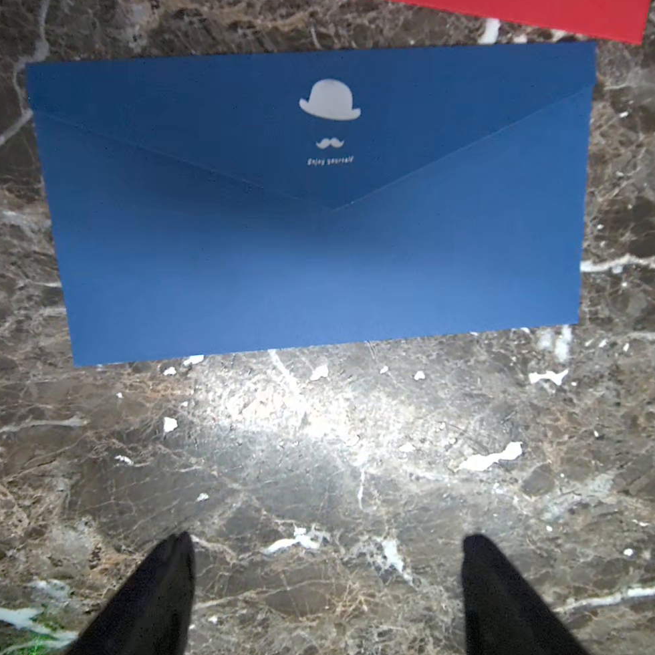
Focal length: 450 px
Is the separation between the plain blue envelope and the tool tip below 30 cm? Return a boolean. True
